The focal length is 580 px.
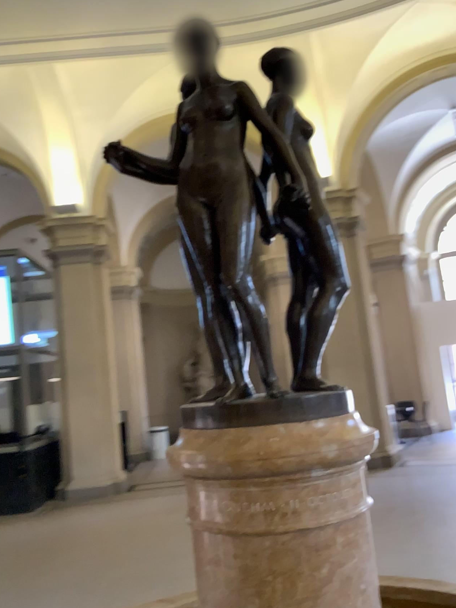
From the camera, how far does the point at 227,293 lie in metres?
1.38

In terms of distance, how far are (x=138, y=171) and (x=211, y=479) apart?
805 millimetres

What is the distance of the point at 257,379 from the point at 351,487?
1.09 feet

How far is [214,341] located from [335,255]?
392 mm

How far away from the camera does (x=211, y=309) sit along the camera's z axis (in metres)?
1.51

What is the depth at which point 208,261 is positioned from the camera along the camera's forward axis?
1426 mm

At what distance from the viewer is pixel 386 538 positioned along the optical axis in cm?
280

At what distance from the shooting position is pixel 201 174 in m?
1.42

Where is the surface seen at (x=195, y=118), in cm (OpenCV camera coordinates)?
(-8, -47, 146)

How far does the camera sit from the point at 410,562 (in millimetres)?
2375

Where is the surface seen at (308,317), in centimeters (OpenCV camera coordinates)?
(21, 4, 152)

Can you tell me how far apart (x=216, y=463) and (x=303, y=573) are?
297mm

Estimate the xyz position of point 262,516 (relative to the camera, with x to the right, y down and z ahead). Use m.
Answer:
(0.08, 0.47, 1.28)

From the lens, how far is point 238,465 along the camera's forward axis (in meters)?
1.28

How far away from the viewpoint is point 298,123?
5.09ft

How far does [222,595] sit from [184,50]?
132 centimetres

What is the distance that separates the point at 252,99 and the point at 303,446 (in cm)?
86

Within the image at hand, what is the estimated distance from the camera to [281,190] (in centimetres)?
153
